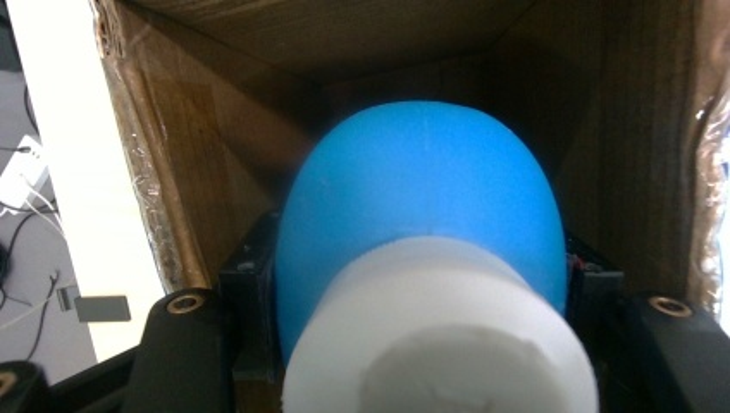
As seen in the photo, which lies farther from the camera: point <524, 117> or point <169, 159>?
point <524, 117>
Distance, point <524, 117> to point <169, 159> (centimeters)?
12.0
Straight-line distance, point <228, 228> to point <128, 264> (centimeters)?
25.3
How do point <572, 117> and point <128, 264> compare, which is closer to the camera?
point <572, 117>
